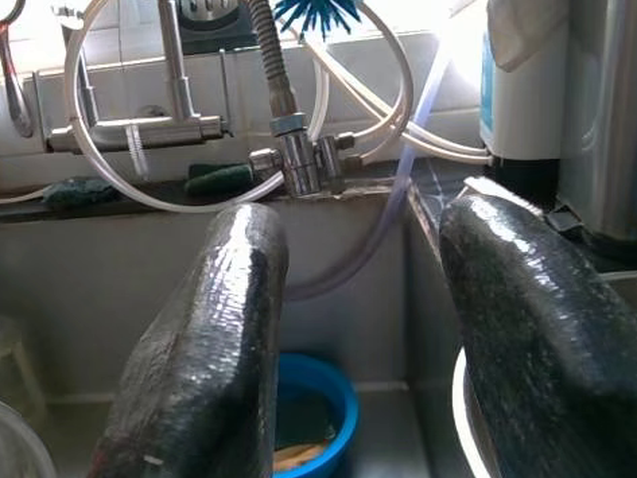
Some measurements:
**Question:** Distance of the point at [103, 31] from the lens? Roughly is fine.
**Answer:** About 20 inches

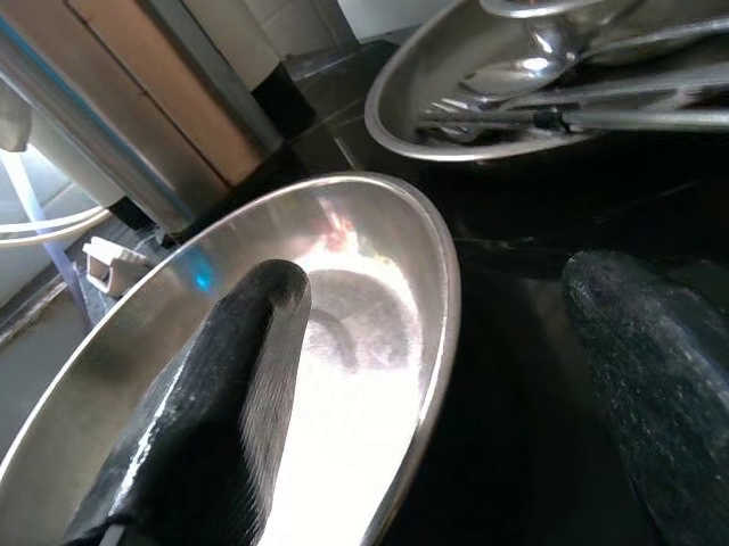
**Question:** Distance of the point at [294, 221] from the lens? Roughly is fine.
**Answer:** About 8 inches

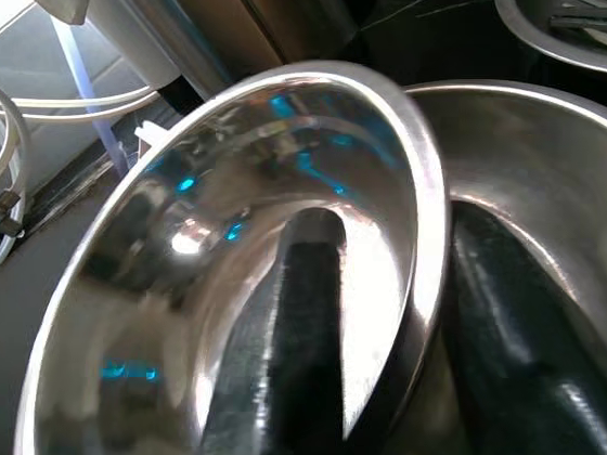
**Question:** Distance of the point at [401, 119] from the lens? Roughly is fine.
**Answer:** About 4 inches

